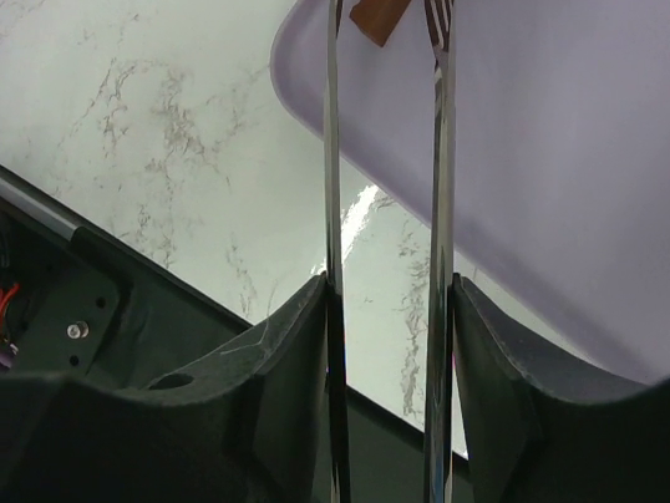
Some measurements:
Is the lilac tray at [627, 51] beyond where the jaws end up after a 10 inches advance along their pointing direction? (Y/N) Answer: N.
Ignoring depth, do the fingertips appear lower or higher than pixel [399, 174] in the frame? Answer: Lower.
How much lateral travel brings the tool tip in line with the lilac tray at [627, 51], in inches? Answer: right 4.3
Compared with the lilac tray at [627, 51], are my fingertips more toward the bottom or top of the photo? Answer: Bottom.
